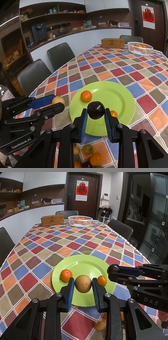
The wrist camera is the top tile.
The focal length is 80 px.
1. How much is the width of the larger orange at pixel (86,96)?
1.6 inches
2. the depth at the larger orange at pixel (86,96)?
10.7 inches
